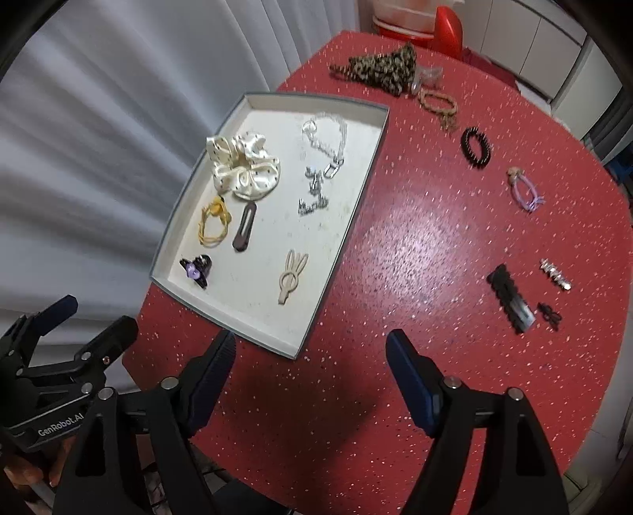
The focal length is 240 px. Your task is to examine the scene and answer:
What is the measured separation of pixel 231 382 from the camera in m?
0.25

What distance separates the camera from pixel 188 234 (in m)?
0.29

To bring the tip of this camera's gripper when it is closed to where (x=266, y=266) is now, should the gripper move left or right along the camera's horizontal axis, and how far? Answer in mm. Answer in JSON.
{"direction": "left", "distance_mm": 48}

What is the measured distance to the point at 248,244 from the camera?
0.26m

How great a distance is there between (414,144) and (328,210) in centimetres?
14.0

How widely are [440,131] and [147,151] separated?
1.635 feet

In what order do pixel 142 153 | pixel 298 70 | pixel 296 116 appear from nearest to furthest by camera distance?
pixel 296 116, pixel 298 70, pixel 142 153

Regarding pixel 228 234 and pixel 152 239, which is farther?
pixel 152 239

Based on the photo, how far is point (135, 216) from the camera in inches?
17.00

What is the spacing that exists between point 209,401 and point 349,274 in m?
0.19

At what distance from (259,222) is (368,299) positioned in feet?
0.47

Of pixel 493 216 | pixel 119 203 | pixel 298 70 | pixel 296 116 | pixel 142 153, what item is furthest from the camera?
pixel 119 203

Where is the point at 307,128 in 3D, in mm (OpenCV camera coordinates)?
(-4, -182, 276)

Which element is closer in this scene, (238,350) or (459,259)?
(459,259)

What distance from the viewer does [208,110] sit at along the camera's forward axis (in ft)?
1.37

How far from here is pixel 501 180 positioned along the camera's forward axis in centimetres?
22.0

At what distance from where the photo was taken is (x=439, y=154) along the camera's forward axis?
0.24m

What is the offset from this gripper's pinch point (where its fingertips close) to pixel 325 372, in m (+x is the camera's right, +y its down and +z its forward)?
(0.013, 0.067, 0.101)

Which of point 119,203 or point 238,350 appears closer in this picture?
point 238,350

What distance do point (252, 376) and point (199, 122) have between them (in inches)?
19.41

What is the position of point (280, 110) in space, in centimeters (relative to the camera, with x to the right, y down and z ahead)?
(-4.3, -22.7, 29.3)

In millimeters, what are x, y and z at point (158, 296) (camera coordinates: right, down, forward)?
(-211, 37, 289)

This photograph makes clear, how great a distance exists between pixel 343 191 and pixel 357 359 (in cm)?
17.6

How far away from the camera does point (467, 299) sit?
0.696 feet

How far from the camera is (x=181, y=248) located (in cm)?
28.7

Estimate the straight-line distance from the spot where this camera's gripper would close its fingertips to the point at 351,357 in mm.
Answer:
117

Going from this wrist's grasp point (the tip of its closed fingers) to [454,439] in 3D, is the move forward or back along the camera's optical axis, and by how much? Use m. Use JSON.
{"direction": "back", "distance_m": 0.081}
